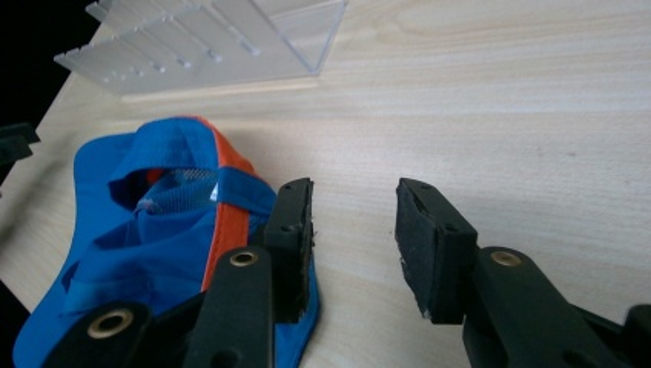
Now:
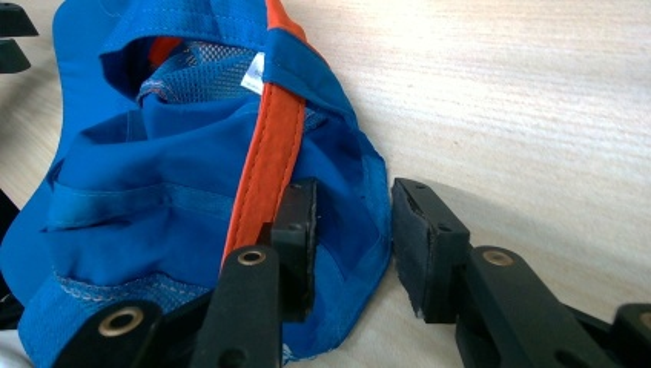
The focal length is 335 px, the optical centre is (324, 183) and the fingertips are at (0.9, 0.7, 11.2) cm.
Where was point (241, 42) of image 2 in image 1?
[209, 166]
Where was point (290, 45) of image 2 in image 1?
[235, 176]
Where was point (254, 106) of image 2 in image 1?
[212, 217]
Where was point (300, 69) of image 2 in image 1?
[243, 191]
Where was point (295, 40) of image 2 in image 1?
[239, 172]
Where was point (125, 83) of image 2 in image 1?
[127, 199]
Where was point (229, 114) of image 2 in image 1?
[195, 221]
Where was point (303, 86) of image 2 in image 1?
[246, 201]
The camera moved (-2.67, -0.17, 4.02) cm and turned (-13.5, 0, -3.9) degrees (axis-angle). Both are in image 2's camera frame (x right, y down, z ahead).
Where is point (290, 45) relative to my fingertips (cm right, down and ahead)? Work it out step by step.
In image 1: (235, 176)
Lens distortion: small
Corrected for the turn = (235, 176) rotated by (13.5, 0, 3.9) degrees = (235, 89)
Parallax in x = 235 - 290 = -55 px
Pixels from centre = 235 - 324 = -89 px
Depth = (focal length · move right - pixels from centre · move ahead) / parallax = (335 · (-2.67) - (-89) · 4.02) / (-55) = (-894.45 - (-357.78)) / (-55) = -536.67 / (-55) = 9.8 cm
Right of the camera = (x - centre x) · depth / focal length = (290 - 324) · 9.8 / 335 = -1.0 cm
Down from the camera = (y - centre y) · depth / focal length = (45 - 183) · 9.8 / 335 = -4.0 cm
Offset = (right, down, depth) - fingertips = (-1.0, -4.0, 9.8) - (0.9, 0.7, 11.2) = (-1.9, -4.7, -1.4) cm
Would the fingertips close on that exact spot? no
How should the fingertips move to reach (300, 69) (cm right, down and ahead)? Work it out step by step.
In image 1: (243, 191)
Lens distortion: small
Corrected for the turn = (243, 191) rotated by (13.5, 0, 3.9) degrees = (243, 105)
Parallax in x = 243 - 300 = -57 px
Pixels from centre = 243 - 324 = -81 px
Depth = (focal length · move right - pixels from centre · move ahead) / parallax = (335 · (-2.67) - (-81) · 4.02) / (-57) = (-894.45 - (-325.62)) / (-57) = -568.83 / (-57) = 10.0 cm
Right of the camera = (x - centre x) · depth / focal length = (300 - 324) · 10.0 / 335 = -0.7 cm
Down from the camera = (y - centre y) · depth / focal length = (69 - 183) · 10.0 / 335 = -3.4 cm
Offset = (right, down, depth) - fingertips = (-0.7, -3.4, 10.0) - (0.9, 0.7, 11.2) = (-1.6, -4.1, -1.2) cm
Would the fingertips close on that exact spot? no
